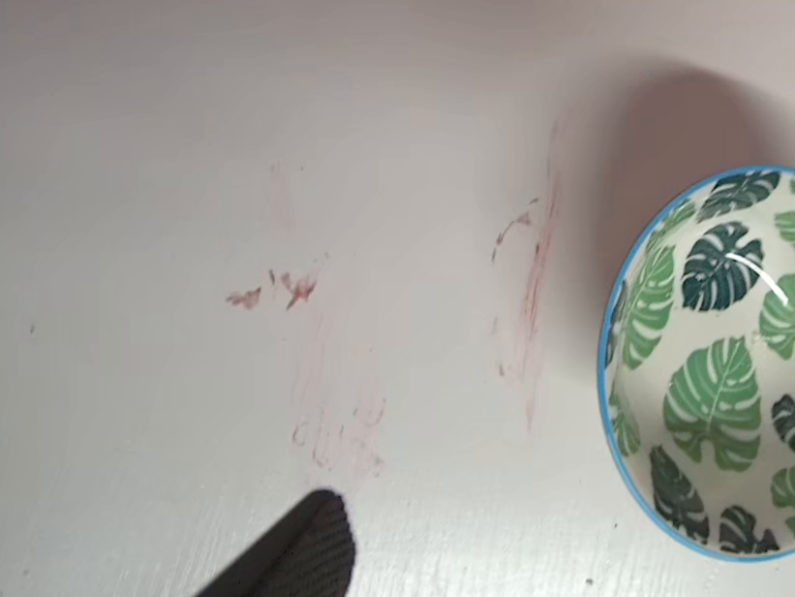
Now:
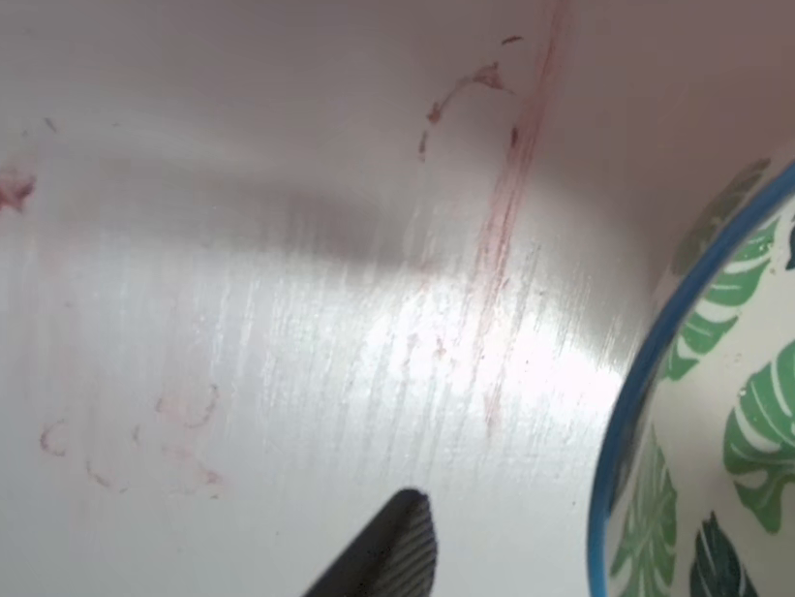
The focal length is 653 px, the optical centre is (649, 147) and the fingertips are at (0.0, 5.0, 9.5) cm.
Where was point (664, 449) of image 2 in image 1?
[631, 416]
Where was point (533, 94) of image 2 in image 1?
[545, 227]
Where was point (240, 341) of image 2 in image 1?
[400, 371]
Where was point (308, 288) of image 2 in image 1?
[434, 338]
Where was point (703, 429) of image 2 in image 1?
[651, 405]
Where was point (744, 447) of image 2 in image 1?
[675, 418]
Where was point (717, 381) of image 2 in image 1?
[654, 376]
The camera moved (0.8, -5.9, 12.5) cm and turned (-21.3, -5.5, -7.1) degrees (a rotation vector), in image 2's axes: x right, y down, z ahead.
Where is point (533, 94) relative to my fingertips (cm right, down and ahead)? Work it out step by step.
In image 1: (545, 227)
Lens distortion: small, but non-square pixels can throw off triangulation
Estimated depth ≈ 12.2 cm
Right of the camera = (x - centre x) × depth / focal length = (533 - 649) × 12.2 / 653 = -2.2 cm
Down from the camera = (y - centre y) × depth / focal length = (94 - 147) × 12.2 / 653 = -1.0 cm
Offset = (right, down, depth) - fingertips = (-2.2, -1.0, 12.2) - (0.0, 5.0, 9.5) = (-2.2, -6.0, 2.7) cm
Between the fingers? no
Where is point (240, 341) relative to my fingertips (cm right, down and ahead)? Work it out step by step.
In image 1: (400, 371)
Lens distortion: small
Corrected for the turn = (400, 371) rotated by (21.3, 5.5, 7.1) degrees = (470, 92)
Disparity in y = 92 - 341 = -249 px
Pixels from centre = 92 - 147 = -55 px
Depth = (focal length × move down - pixels from centre × move ahead) / disparity = (653 × (-5.9) - (-55) × 12.5) / (-249) = (-3852.7 - (-687.5)) / (-249) = -3165.2 / (-249) = 12.7 cm
Right of the camera ≈ -8.0 cm
Down from the camera ≈ 3.5 cm
Offset = (right, down, depth) - fingertips = (-8.0, 3.5, 12.7) - (0.0, 5.0, 9.5) = (-8.0, -1.5, 3.2) cm
Between the fingers? no
